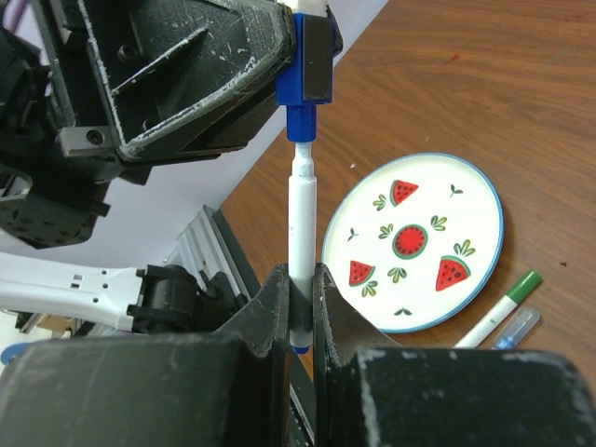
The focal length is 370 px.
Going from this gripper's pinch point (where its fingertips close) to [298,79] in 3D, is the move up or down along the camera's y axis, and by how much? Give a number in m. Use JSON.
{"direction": "up", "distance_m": 0.058}

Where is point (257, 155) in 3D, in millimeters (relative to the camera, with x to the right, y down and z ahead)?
(-95, -145, 726)

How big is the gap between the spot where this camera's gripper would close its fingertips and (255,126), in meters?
0.063

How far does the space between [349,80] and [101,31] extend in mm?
536

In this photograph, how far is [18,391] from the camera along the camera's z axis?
0.031 metres

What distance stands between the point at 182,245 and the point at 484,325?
589mm

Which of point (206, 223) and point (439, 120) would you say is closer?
point (439, 120)

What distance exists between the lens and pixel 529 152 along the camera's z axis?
36.0cm

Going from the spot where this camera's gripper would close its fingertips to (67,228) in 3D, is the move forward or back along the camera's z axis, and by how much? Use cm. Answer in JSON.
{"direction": "forward", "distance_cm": 10.4}

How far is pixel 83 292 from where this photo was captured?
0.402m

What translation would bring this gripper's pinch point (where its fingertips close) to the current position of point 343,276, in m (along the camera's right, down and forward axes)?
(0.046, 0.037, 0.282)

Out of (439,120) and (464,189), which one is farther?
(439,120)

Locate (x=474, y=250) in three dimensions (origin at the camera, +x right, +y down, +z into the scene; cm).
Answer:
(16.0, 2.1, 34.4)

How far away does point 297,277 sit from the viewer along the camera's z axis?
5.02 inches

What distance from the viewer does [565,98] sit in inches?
14.14

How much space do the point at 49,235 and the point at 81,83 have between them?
6.40 inches

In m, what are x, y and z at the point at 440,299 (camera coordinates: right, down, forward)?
(0.127, 0.066, 0.345)

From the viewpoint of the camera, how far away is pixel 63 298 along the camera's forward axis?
39.3 cm

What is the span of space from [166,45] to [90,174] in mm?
140

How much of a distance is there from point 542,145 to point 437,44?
0.246 meters

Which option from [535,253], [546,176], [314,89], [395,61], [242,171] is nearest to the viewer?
[314,89]

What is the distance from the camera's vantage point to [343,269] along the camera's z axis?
1.432ft

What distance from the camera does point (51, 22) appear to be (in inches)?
5.48

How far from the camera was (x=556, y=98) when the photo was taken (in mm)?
366

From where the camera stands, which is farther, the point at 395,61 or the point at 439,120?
the point at 395,61

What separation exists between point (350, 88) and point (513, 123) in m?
0.291

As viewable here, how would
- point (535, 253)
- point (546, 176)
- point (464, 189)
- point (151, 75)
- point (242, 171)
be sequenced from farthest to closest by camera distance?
point (242, 171)
point (464, 189)
point (546, 176)
point (535, 253)
point (151, 75)
